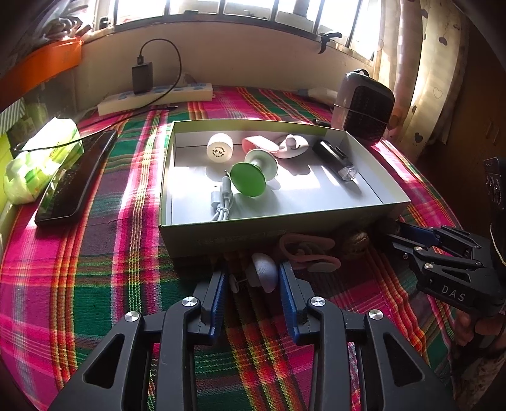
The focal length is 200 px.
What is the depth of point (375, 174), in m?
0.214
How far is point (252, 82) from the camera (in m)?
0.462
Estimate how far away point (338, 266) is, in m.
0.130
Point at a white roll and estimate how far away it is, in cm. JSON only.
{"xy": [220, 146], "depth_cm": 18.5}
